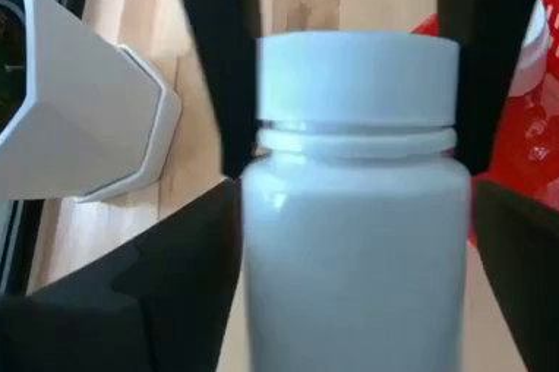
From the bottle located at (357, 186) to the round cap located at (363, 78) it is 1.7 cm.
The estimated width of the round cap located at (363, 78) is 1.5 cm.
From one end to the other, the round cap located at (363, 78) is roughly 3.4 cm.
